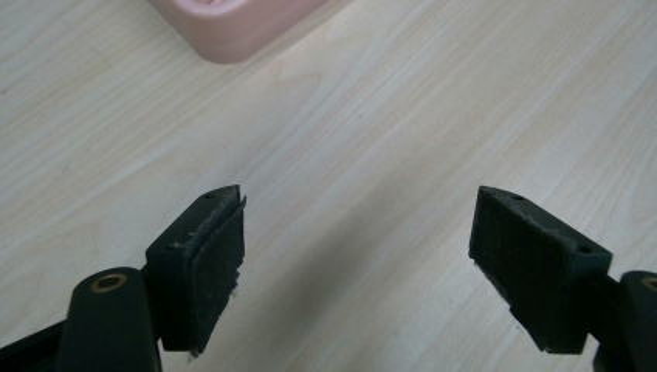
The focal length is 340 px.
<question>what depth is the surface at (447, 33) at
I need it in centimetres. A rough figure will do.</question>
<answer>19 cm.</answer>
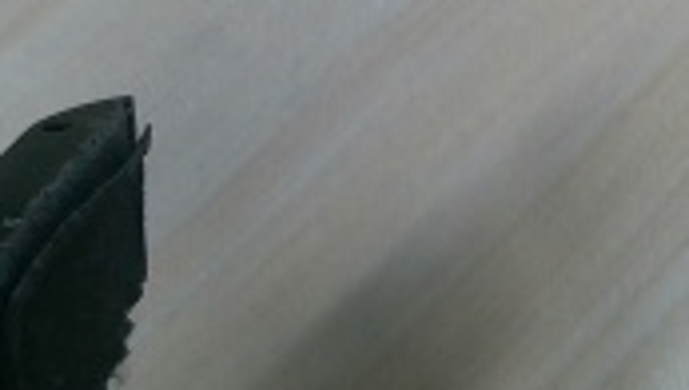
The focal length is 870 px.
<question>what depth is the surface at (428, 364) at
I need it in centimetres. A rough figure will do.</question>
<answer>14 cm.</answer>
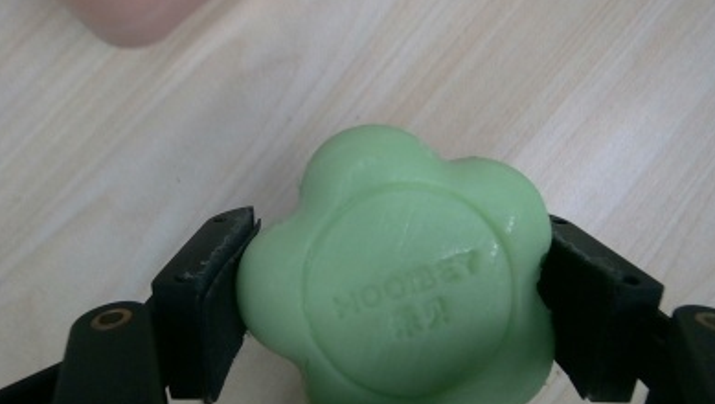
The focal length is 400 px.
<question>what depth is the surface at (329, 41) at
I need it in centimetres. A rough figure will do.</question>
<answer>15 cm.</answer>
